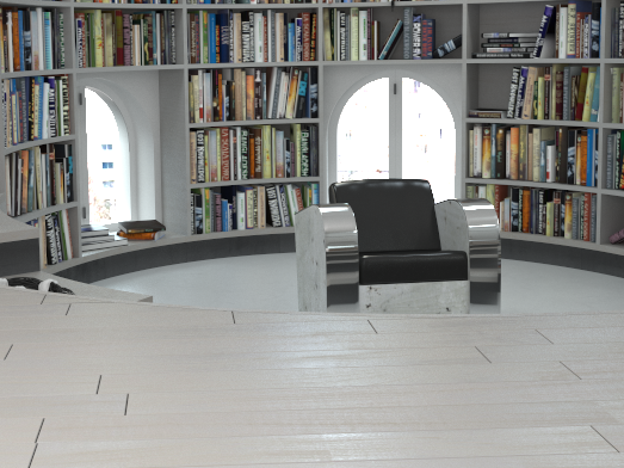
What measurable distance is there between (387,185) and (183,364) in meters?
3.12

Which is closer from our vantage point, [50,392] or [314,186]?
[50,392]

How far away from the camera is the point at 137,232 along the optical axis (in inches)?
261

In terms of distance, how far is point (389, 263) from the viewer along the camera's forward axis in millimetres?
4857

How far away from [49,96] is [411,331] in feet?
12.1

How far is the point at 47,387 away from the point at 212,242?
15.5ft

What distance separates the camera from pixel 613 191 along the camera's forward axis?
640 cm

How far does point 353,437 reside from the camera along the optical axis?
77.3 inches

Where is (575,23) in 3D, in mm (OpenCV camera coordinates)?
(1595, -1282, 6522)

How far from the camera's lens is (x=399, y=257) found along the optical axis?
16.0 feet

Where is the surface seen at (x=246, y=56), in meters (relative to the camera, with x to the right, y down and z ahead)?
(-0.43, -1.17, 6.91)

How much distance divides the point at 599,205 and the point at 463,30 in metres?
1.39

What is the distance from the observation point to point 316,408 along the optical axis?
2.11 metres

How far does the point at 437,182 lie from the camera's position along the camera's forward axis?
107ft

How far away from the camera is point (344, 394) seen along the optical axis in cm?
220

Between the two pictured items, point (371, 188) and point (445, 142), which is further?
point (445, 142)

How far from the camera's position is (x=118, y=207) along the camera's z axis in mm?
27879

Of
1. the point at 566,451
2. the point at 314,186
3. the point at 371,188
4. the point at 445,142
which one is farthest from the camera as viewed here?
the point at 445,142

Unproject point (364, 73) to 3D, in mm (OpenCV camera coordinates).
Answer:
(363, -1115, 7348)

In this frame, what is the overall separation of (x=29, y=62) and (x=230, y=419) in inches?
159

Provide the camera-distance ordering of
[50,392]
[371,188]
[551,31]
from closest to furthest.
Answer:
1. [50,392]
2. [371,188]
3. [551,31]

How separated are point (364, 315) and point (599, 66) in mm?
4156

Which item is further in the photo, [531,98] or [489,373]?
[531,98]
